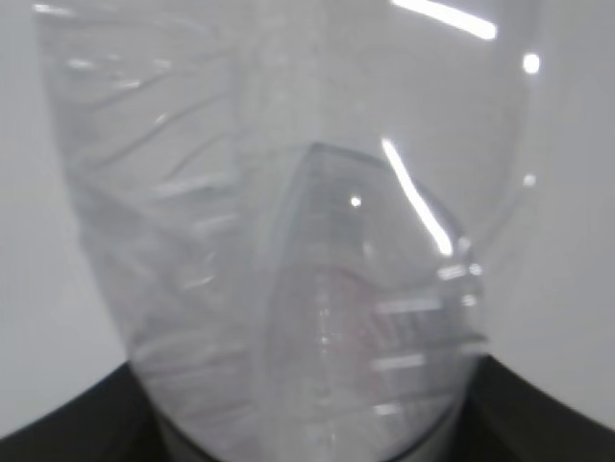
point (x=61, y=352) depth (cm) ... 32.8
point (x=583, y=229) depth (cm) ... 31.1
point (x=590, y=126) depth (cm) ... 32.1
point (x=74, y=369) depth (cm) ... 33.1
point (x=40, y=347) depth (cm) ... 32.5
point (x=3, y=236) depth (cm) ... 31.4
